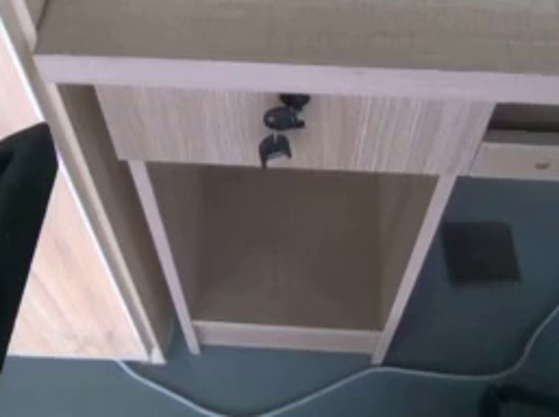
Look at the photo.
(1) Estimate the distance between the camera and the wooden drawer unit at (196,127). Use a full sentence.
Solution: Looking through the camera, the wooden drawer unit at (196,127) is about 539mm away.
